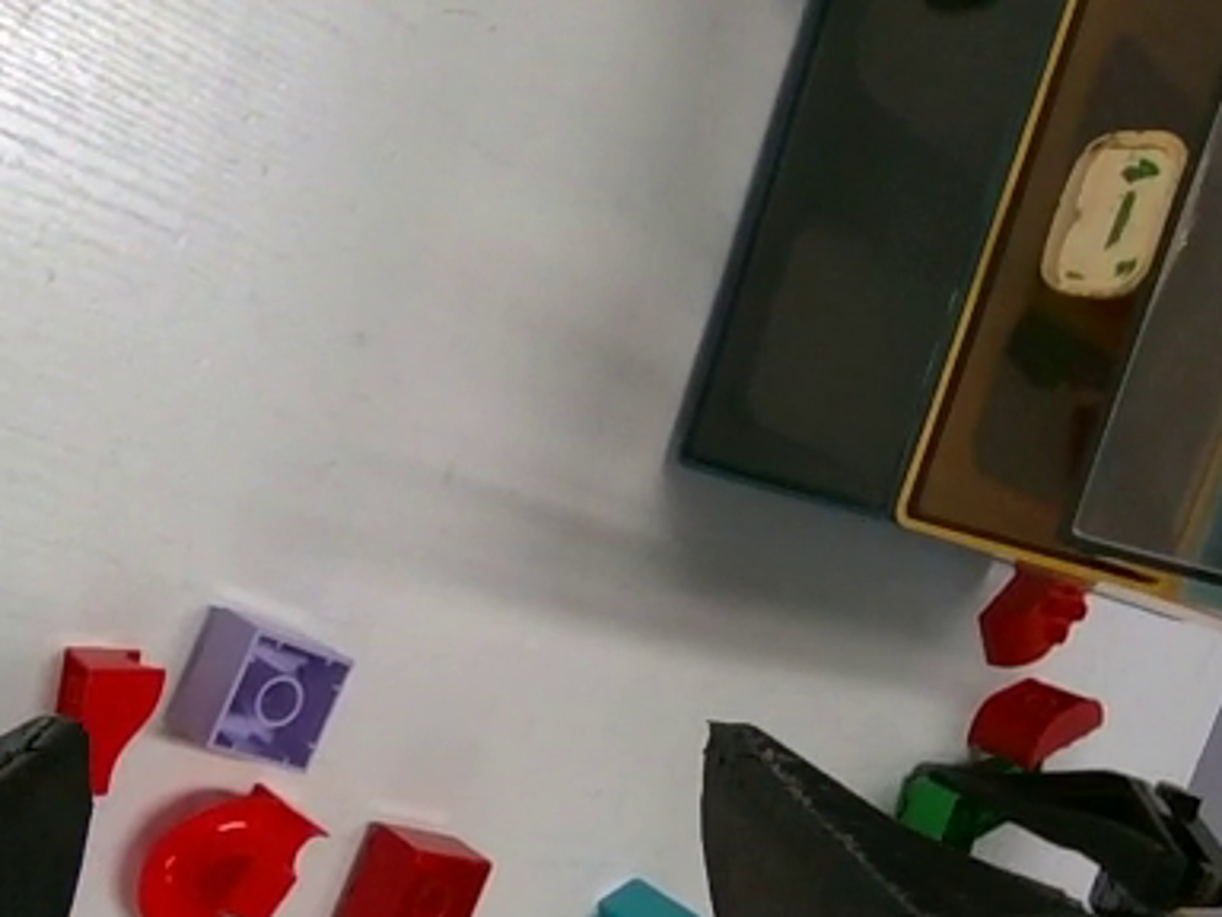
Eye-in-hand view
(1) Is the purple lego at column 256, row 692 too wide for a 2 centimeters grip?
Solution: Yes.
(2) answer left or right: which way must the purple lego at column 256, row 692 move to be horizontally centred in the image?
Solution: Right.
